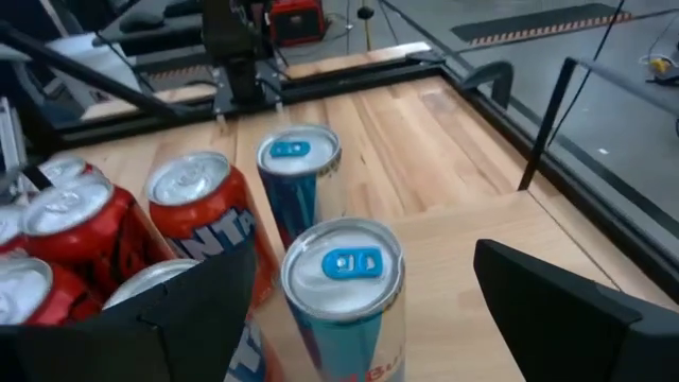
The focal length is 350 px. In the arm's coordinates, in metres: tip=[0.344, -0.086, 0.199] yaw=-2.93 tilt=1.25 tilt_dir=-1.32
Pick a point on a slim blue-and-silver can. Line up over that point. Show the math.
Slim blue-and-silver can: at (342, 292)
Where the gripper would land: (374, 314)
Offset right in the picture ≈ -0.012 m
Offset up in the picture ≈ 0.009 m
Picture right, in the arm's axes = (cos(yaw), sin(yaw)) = (cos(-2.93), sin(-2.93)) = (-0.978, -0.210)
Picture up, in the arm's axes = (-sin(yaw), cos(yaw)) = (0.210, -0.978)
Move = offset right × picture right + offset up × picture up = -0.012 × (-0.978, -0.210) + 0.009 × (0.210, -0.978) = (0.014, -0.006) m
Target = tip + move = (0.344, -0.086) + (0.014, -0.006) = (0.358, -0.092) m
Distance to move = √(0.014² + (-0.006)²) = 0.015 m
Lined up already (within 0.02 m)? 0.015 < 0.02, so yes
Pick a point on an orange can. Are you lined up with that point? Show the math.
Orange can: at (202, 222)
Where the gripper would land: (374, 314)
Offset right in the picture ≈ -0.099 m
Offset up in the picture ≈ 0.080 m
Picture right, in the arm's axes = (cos(yaw), sin(yaw)) = (cos(-2.93), sin(-2.93)) = (-0.978, -0.210)
Picture up, in the arm's axes = (-sin(yaw), cos(yaw)) = (0.210, -0.978)
Move = offset right × picture right + offset up × picture up = -0.099 × (-0.978, -0.210) + 0.080 × (0.210, -0.978) = (0.114, -0.057) m
Target = tip + move = (0.344, -0.086) + (0.114, -0.057) = (0.458, -0.143) m
Distance to move = √(0.114² + (-0.057)²) = 0.127 m
Lined up (within 0.02 m)? 0.127 ≥ 0.02, so no
